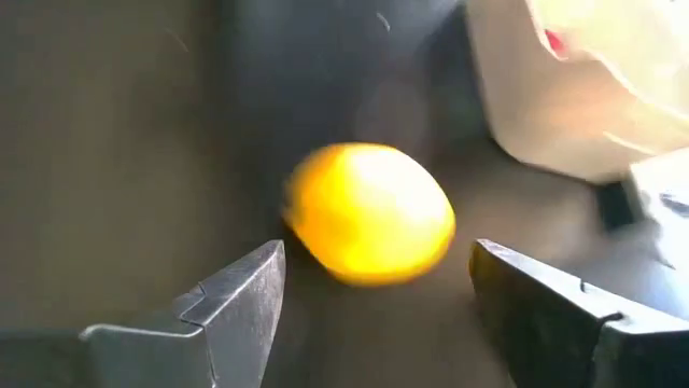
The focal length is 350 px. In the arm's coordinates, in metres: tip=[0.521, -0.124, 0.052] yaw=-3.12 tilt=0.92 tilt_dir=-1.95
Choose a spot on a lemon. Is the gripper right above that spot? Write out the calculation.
Lemon: at (367, 213)
Where the gripper would land: (378, 258)
Gap right in the image: about -0.007 m
Gap up in the image: about 0.013 m
Image right, in the arm's axes = (cos(yaw), sin(yaw)) = (cos(-3.12), sin(-3.12)) = (-1.000, -0.022)
Image up, in the arm's axes = (-sin(yaw), cos(yaw)) = (0.022, -1.000)
Move = gap right * image right + gap up * image up = -0.007 * (-1.000, -0.022) + 0.013 * (0.022, -1.000) = (0.007, -0.013) m
New position = tip + move = (0.521, -0.124) + (0.007, -0.013) = (0.528, -0.137) m
Length of the move = sqrt(0.007^2 + (-0.013)^2) = 0.015 m
Lined up (within 0.02 m)? 0.015 < 0.02, so yes
